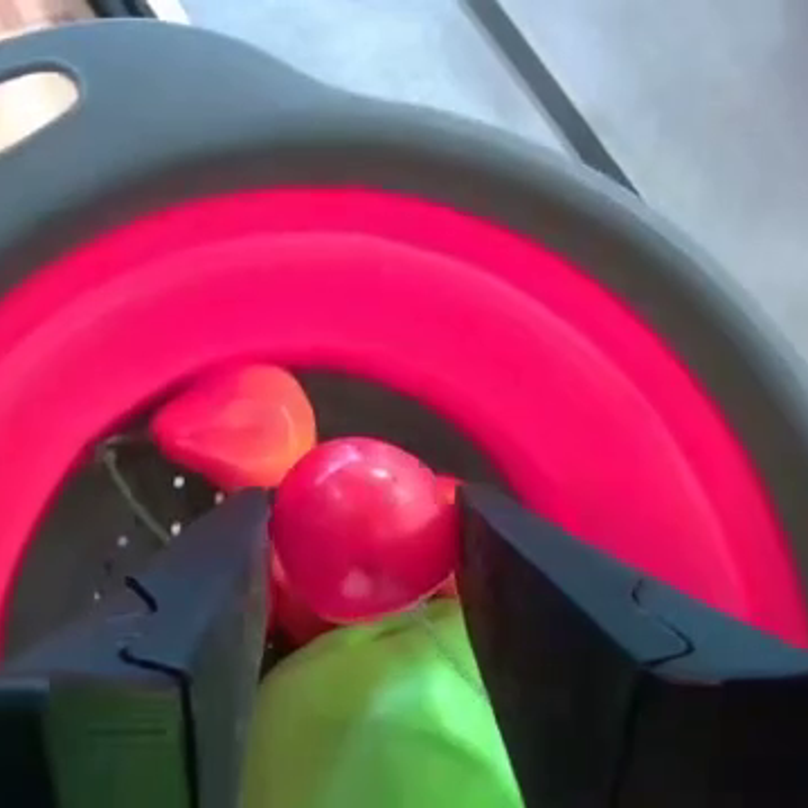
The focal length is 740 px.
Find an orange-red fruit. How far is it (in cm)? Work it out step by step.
Position in the image: (237, 422)
Endpoints: (193, 472), (292, 373)
Span in the image = sqrt((292 - 193)^2 + (472 - 373)^2) = 140 px
Real span: about 3.1 cm
Depth = focal length * real span / span in the image = 740 * 3.1 / 140 = 16.4 cm
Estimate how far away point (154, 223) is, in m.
0.13
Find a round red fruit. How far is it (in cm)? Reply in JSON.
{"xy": [356, 507], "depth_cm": 9.7}
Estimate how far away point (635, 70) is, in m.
1.62
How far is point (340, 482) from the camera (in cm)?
9.8
